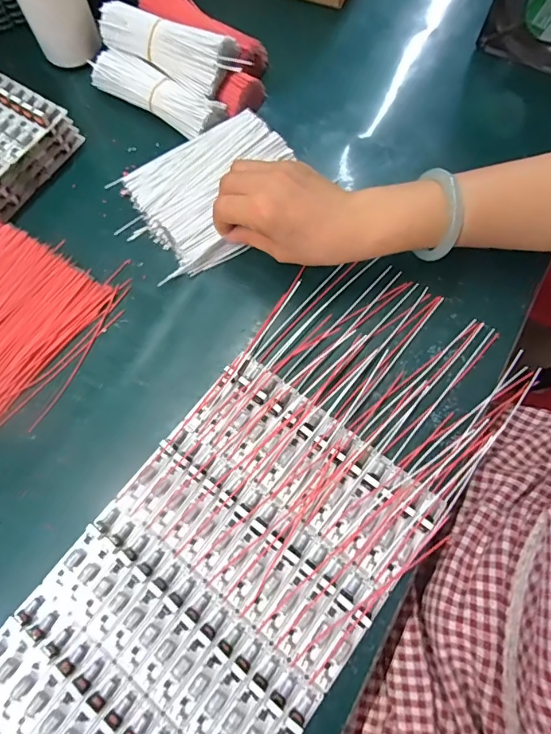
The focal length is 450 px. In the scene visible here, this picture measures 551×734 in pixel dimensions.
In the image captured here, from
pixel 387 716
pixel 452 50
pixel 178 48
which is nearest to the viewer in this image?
pixel 387 716

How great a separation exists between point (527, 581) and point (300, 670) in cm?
18.2

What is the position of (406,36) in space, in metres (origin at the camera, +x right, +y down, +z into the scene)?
(0.142, -0.358, 0.475)

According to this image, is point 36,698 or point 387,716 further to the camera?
point 387,716

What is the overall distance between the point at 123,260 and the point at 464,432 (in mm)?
324

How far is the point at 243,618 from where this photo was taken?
0.315 meters

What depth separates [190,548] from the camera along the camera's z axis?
1.077ft

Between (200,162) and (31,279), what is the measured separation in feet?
0.609

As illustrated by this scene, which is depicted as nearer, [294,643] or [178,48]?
[294,643]

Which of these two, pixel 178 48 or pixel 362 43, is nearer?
pixel 178 48

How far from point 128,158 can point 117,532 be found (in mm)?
350

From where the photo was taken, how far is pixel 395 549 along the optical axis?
32.4 cm

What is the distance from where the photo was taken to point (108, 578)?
320 millimetres

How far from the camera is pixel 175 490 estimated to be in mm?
339

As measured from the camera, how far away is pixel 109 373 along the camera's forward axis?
369 millimetres

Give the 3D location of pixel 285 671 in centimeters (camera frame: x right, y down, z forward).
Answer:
(0.7, 20.2, 30.5)

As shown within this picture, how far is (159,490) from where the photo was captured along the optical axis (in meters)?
0.338

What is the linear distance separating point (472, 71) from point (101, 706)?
2.167 feet

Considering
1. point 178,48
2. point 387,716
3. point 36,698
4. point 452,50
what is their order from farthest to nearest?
point 452,50, point 178,48, point 387,716, point 36,698

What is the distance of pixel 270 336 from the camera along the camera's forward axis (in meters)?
0.378

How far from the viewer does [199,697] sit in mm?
298

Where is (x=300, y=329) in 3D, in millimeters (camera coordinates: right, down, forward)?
(21, -32, 380)

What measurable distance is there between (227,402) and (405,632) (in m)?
0.234
